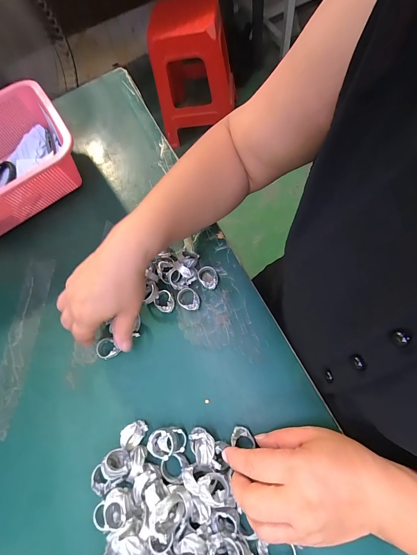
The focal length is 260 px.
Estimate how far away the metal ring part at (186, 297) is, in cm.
32.7
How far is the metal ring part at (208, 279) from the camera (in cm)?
33.3
